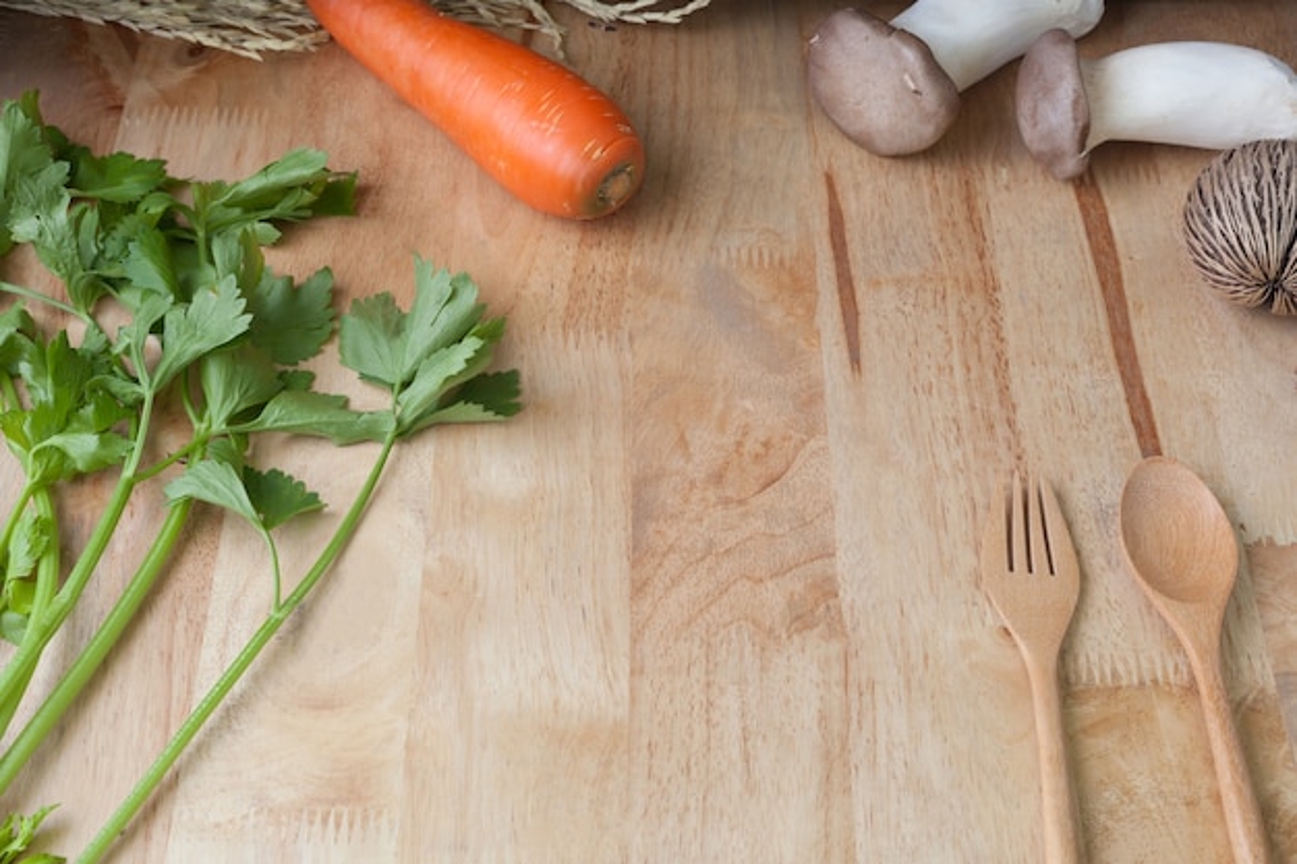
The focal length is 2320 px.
The true width of the spoon bowl @ (1177, 535) is 31mm.
The estimate for the length of the green celery leaf @ (274, 195) is 53mm.
The estimate for the length of the spoon bowl @ (1177, 535) is 48mm.
